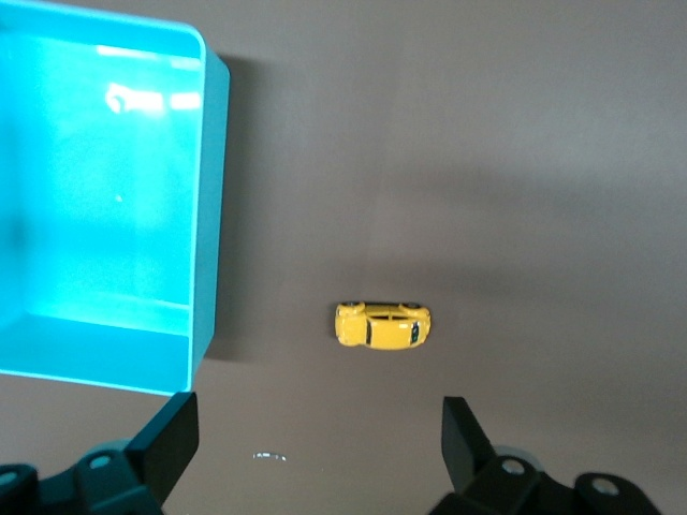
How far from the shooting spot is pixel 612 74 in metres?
0.401

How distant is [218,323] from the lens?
1.585 feet

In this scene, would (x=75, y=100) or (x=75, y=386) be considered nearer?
(x=75, y=100)

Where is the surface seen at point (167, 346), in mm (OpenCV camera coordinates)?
(-200, 94, 464)

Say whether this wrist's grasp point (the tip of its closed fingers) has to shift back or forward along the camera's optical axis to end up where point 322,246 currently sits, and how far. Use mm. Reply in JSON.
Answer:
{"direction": "forward", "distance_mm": 291}

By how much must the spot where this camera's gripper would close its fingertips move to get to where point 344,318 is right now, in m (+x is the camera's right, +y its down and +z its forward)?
(0.007, -0.001, 0.292)

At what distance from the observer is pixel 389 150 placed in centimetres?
42.4

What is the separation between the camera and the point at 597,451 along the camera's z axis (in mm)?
530

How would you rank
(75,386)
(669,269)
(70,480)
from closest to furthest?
(70,480) < (669,269) < (75,386)

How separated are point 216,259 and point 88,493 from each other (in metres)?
0.370

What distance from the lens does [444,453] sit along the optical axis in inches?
5.79

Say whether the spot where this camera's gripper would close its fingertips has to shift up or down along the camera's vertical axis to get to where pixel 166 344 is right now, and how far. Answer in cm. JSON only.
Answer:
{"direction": "down", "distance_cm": 3.1}

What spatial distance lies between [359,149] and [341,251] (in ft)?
0.360

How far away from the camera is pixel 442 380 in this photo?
503 millimetres

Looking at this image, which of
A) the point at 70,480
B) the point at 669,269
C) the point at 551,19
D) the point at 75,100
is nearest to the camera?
the point at 70,480

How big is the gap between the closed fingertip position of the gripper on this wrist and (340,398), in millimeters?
363

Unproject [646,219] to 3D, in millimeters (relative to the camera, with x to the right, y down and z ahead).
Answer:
(322, -46, 442)

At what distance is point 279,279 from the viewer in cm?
46.7

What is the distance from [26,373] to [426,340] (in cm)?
40.8

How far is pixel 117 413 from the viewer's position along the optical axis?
52.1 centimetres

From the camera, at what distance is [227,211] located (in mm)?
444

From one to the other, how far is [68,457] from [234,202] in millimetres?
416

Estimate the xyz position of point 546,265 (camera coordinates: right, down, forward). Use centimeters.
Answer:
(22.1, 0.4, 45.8)

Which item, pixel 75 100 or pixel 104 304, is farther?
pixel 104 304

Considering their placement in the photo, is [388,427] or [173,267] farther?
[388,427]

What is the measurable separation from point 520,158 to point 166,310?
422 millimetres

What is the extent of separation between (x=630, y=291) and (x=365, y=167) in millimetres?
330
